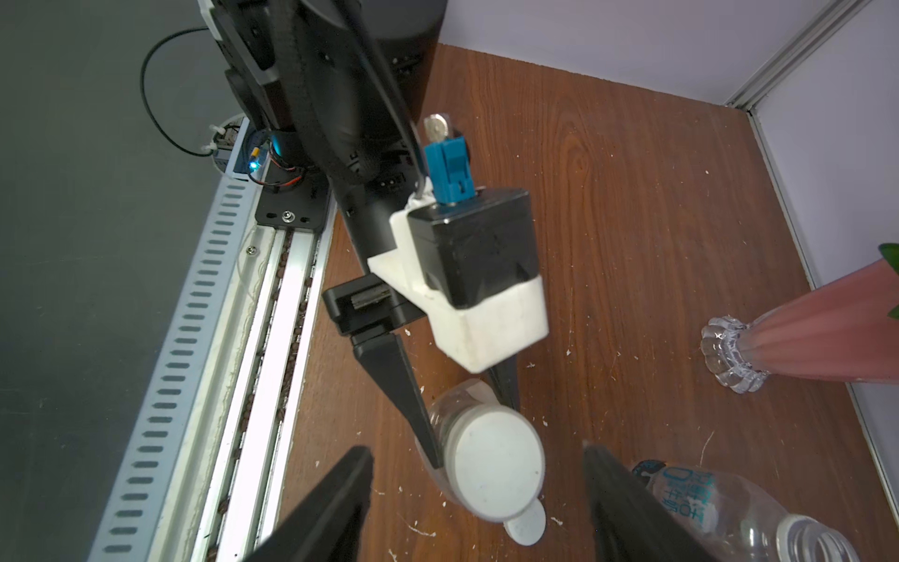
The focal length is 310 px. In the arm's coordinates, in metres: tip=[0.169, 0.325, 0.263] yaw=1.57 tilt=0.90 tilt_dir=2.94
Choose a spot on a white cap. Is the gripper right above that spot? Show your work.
White cap: at (494, 449)
Going straight down, the gripper lands at: (406, 440)
Offset right in the image ≈ 0.025 m
Offset up in the image ≈ 0.000 m
Image right, in the arm's axes = (cos(yaw), sin(yaw)) = (cos(1.57), sin(1.57)) = (0.001, 1.000)
Image up, in the arm's axes = (-sin(yaw), cos(yaw)) = (-1.000, 0.001)
Move = offset right * image right + offset up * image up = 0.025 * (0.001, 1.000) + 0.000 * (-1.000, 0.001) = (0.000, 0.025) m
Target = tip + move = (0.169, 0.325) + (0.000, 0.025) = (0.169, 0.350) m
Length of the move = sqrt(0.000^2 + 0.025^2) = 0.025 m
Lined up (within 0.02 m)? 0.025 >= 0.02, so no
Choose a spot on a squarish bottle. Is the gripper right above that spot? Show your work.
Squarish bottle: at (744, 528)
Going straight down, the gripper lands at: (406, 440)
Offset right in the image ≈ 0.224 m
Offset up in the image ≈ -0.050 m
Image right, in the arm's axes = (cos(yaw), sin(yaw)) = (cos(1.57), sin(1.57)) = (0.001, 1.000)
Image up, in the arm's axes = (-sin(yaw), cos(yaw)) = (-1.000, 0.001)
Move = offset right * image right + offset up * image up = 0.224 * (0.001, 1.000) + (-0.050) * (-1.000, 0.001) = (0.050, 0.224) m
Target = tip + move = (0.169, 0.325) + (0.050, 0.224) = (0.219, 0.549) m
Length of the move = sqrt(0.050^2 + 0.224^2) = 0.230 m
Lined up (within 0.02 m)? 0.230 >= 0.02, so no
